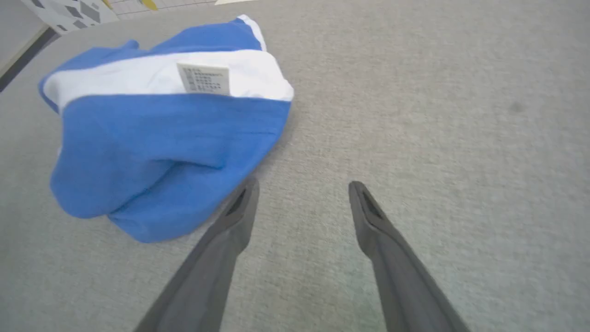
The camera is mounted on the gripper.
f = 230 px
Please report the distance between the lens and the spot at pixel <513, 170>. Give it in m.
0.138
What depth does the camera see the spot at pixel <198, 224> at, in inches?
6.3
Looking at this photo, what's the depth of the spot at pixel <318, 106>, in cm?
18.8
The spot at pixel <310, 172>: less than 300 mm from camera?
yes
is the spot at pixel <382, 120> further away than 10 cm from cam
yes
